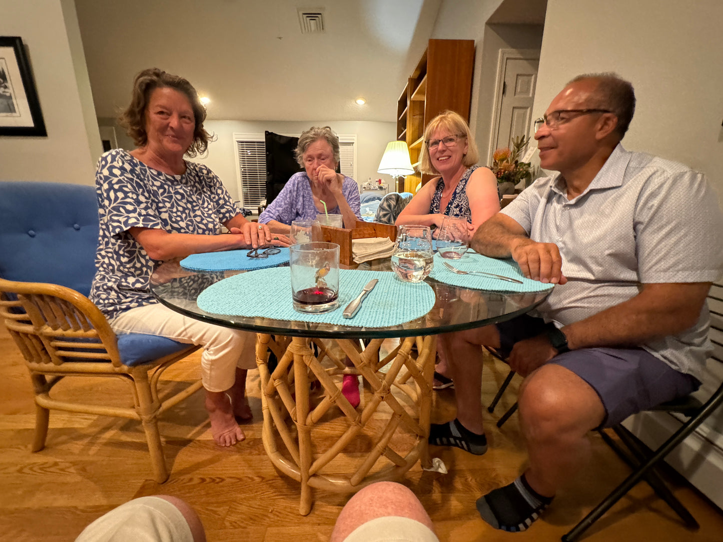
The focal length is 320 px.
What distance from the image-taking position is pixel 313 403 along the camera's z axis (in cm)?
156

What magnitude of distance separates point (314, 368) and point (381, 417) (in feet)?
2.49

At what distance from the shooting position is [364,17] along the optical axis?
4.39 metres

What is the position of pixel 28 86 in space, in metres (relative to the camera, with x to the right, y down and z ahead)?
(-2.35, -1.30, 2.28)

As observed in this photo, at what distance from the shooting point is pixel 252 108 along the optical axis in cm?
681

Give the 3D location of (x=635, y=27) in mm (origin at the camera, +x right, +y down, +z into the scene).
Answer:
(1082, -963, 1276)

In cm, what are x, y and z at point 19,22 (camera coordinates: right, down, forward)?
(-235, -171, 222)

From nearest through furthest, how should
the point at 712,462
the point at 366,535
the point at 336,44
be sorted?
1. the point at 366,535
2. the point at 712,462
3. the point at 336,44

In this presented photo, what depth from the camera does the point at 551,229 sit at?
1092 mm

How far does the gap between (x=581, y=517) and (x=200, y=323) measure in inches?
53.6

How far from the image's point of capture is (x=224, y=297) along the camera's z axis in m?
0.71

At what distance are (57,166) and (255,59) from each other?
388cm

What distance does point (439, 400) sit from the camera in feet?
5.20

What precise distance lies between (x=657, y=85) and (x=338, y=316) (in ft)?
4.89

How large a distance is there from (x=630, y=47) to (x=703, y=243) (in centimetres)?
100

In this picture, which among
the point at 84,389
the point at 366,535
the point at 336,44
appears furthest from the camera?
the point at 336,44

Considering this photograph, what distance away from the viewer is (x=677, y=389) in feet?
2.86

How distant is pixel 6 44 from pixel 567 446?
3.82m

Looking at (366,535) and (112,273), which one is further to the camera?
(112,273)

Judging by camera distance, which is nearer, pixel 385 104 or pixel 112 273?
pixel 112 273

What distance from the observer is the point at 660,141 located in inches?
47.5

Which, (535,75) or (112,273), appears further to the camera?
(535,75)

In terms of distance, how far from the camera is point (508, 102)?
2703mm
